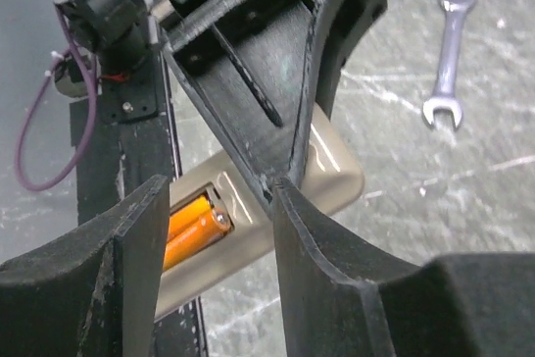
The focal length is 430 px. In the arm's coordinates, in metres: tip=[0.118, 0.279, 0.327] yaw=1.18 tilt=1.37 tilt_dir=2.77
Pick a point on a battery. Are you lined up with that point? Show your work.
Battery: pixel (211, 227)
Where the gripper would land if lowered straight down: (229, 210)
Gap right in the image ≈ -0.007 m
Gap up in the image ≈ -0.006 m
Image right, in the arm's axes = (cos(yaw), sin(yaw)) = (cos(1.18), sin(1.18)) = (0.381, 0.925)
Image up, in the arm's axes = (-sin(yaw), cos(yaw)) = (-0.925, 0.381)
Move = gap right · image right + gap up · image up = -0.007 · (0.381, 0.925) + (-0.006) · (-0.925, 0.381) = (0.003, -0.009) m
Goal = tip + move = (0.118, 0.279) + (0.003, -0.009) = (0.121, 0.270) m
Distance to move = √(0.003² + (-0.009)²) = 0.009 m
Lined up (within 0.02 m)? 0.009 < 0.02, so yes
